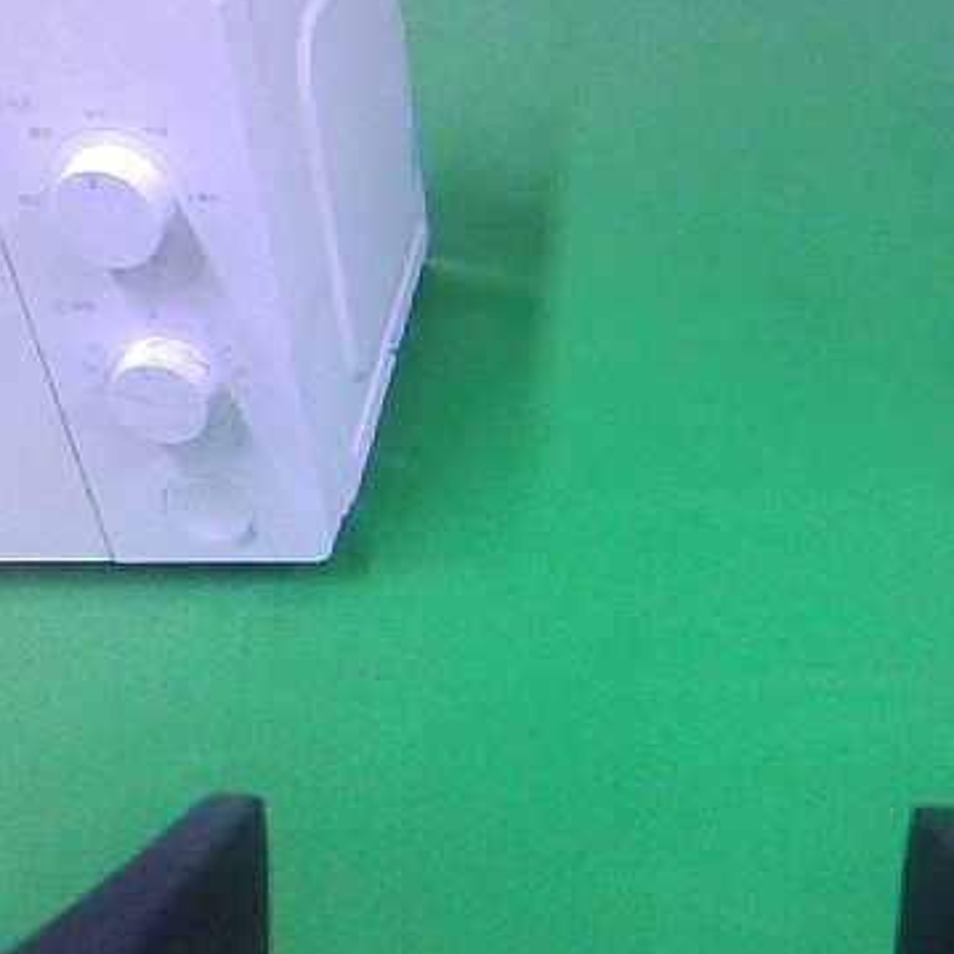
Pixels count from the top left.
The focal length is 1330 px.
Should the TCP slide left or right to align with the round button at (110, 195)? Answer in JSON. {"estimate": "left"}
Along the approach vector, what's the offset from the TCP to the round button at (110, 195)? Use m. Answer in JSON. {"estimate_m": 0.348}
